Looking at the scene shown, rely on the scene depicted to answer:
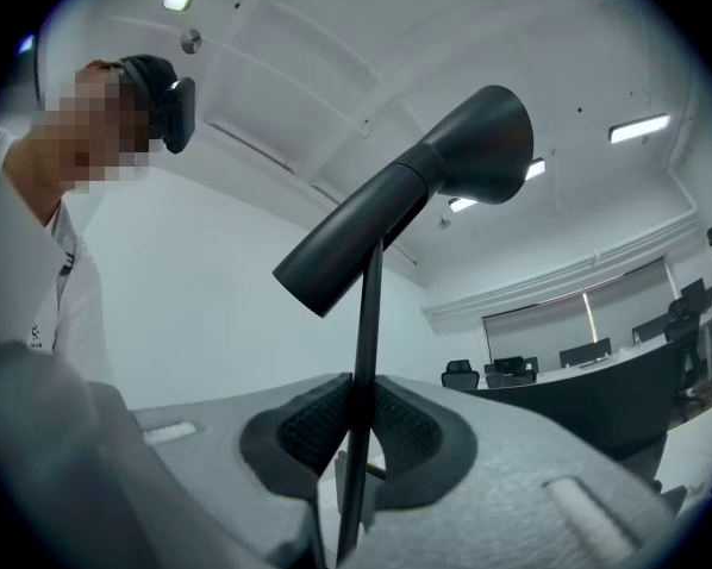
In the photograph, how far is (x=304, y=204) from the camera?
2215 millimetres

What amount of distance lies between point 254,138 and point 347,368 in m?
2.89

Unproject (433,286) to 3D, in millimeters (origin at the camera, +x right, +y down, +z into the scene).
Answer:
(1502, 31, 3305)

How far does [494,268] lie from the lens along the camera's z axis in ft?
8.36

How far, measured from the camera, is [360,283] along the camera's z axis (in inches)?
83.59

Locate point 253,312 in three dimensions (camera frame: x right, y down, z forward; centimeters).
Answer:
(-74.9, 20.1, 120.1)

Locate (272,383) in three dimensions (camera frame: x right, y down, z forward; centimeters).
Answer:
(-60.1, 70.7, 112.0)

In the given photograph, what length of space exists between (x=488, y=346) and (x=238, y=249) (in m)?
3.73

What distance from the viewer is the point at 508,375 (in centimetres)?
135.6

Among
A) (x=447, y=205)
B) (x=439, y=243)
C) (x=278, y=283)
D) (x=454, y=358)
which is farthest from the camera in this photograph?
(x=439, y=243)

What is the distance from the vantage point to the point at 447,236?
3082mm

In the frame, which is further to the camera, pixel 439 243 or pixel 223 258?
pixel 439 243

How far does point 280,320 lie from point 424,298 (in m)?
2.72

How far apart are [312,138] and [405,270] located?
2.63 m

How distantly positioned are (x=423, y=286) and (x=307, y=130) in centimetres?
319.4

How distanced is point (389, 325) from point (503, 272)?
6.839ft

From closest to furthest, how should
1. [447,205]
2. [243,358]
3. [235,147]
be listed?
[243,358] → [235,147] → [447,205]

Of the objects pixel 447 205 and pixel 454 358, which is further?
pixel 454 358

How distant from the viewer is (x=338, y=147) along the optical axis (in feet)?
5.72

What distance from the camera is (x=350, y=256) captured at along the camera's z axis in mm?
122

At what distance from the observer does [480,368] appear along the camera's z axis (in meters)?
2.48

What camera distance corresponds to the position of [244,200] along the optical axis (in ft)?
5.46

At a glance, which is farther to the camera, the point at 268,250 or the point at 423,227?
the point at 423,227
